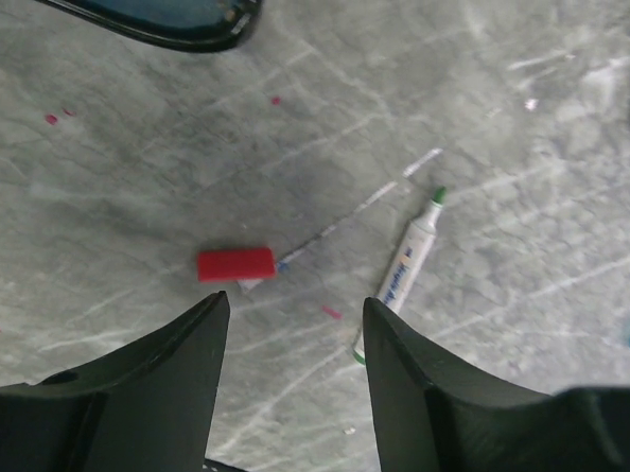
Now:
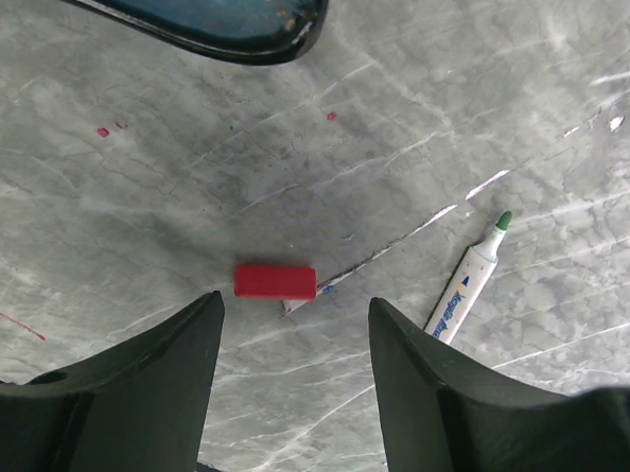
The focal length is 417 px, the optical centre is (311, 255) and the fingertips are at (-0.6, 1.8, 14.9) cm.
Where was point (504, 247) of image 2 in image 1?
[441, 220]
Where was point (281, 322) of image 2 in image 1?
[239, 301]
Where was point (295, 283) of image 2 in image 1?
[255, 265]
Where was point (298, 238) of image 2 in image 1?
[250, 218]
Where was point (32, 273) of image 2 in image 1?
out of view
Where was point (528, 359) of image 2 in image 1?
[470, 324]
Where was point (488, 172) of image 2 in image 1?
[422, 150]
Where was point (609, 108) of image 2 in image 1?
[525, 91]
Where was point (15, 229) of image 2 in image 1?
out of view
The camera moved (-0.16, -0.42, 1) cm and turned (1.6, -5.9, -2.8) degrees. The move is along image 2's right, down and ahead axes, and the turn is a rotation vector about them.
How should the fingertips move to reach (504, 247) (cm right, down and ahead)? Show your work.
Same point in image 1: (441, 220)
Lens distortion: small, but the parallax is too slight for a reliable depth
Depth ≈ 18.1 cm
Right of the camera = (x - centre x) · depth / focal length = (504 - 311) · 18.1 / 417 = 8.4 cm
Down from the camera = (y - centre y) · depth / focal length = (247 - 255) · 18.1 / 417 = -0.3 cm
Offset = (right, down, depth) - fingertips = (8.4, -0.3, 18.1) - (-0.6, 1.8, 14.9) = (9.0, -2.1, 3.2) cm
Between the fingers? no
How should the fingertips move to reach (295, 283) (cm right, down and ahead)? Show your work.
Same point in image 1: (255, 265)
Lens distortion: small, but the parallax is too slight for a reliable depth
Depth ≈ 16.1 cm
Right of the camera = (x - centre x) · depth / focal length = (295 - 311) · 16.1 / 417 = -0.6 cm
Down from the camera = (y - centre y) · depth / focal length = (283 - 255) · 16.1 / 417 = 1.1 cm
Offset = (right, down, depth) - fingertips = (-0.6, 1.1, 16.1) - (-0.6, 1.8, 14.9) = (0.0, -0.7, 1.2) cm
Between the fingers? maybe
